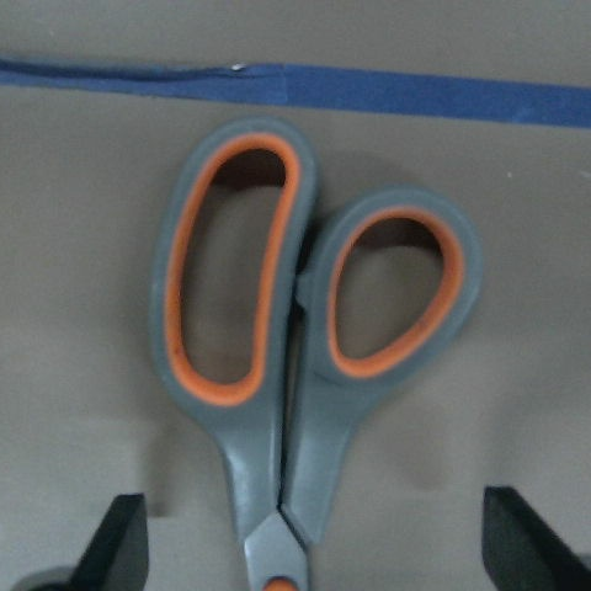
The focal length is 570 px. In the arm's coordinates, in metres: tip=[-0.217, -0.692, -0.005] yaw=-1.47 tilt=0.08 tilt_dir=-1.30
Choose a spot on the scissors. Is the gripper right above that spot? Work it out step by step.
Scissors: at (281, 489)
Where the gripper would land: (311, 503)
Error right in the image ≈ -0.010 m
Error up in the image ≈ 0.011 m
Image right, in the arm's axes = (cos(yaw), sin(yaw)) = (cos(-1.47), sin(-1.47)) = (0.101, -0.995)
Image up, in the arm's axes = (-sin(yaw), cos(yaw)) = (0.995, 0.101)
Move = error right × image right + error up × image up = -0.010 × (0.101, -0.995) + 0.011 × (0.995, 0.101) = (0.010, 0.011) m
Target = tip + move = (-0.217, -0.692) + (0.010, 0.011) = (-0.207, -0.681) m
Length of the move = √(0.010² + 0.011²) = 0.015 m
Lined up (within 0.02 m)? 0.015 < 0.02, so yes
